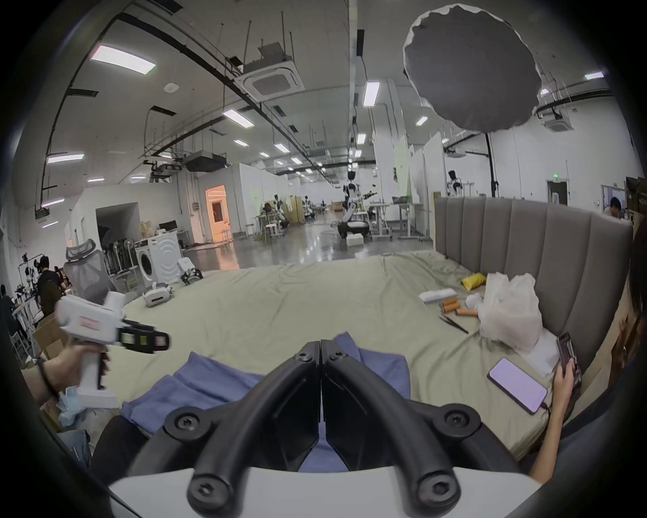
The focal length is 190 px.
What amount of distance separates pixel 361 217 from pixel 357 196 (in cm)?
65.7

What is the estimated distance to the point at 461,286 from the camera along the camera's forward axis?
63.8cm

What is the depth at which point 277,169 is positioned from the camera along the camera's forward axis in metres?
7.23

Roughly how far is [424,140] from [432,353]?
339.26 inches

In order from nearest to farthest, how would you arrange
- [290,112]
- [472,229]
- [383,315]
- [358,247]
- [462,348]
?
[462,348] → [383,315] → [472,229] → [358,247] → [290,112]

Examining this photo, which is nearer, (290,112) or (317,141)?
(290,112)

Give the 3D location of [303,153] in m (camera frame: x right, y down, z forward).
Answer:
(-0.820, -4.281, 6.984)

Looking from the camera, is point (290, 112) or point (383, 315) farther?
point (290, 112)

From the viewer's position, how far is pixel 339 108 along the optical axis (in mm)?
5771

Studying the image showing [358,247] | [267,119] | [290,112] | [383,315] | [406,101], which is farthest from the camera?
[290,112]

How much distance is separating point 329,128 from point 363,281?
26.398 feet

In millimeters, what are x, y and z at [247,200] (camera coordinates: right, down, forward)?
(-2946, -2257, 6792)

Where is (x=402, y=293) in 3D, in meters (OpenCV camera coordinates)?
(0.303, 0.130, 0.687)

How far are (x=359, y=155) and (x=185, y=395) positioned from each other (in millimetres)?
8084

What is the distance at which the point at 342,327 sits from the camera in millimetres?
552

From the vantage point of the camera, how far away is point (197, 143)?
18.141ft

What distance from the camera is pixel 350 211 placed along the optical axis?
424.8 centimetres

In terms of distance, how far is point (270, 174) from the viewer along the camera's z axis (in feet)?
23.61

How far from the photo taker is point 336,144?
7024mm

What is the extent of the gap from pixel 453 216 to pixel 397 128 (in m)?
6.02

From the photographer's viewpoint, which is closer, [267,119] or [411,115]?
[267,119]

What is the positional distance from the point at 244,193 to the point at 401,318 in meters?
7.40

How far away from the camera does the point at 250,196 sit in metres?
6.92
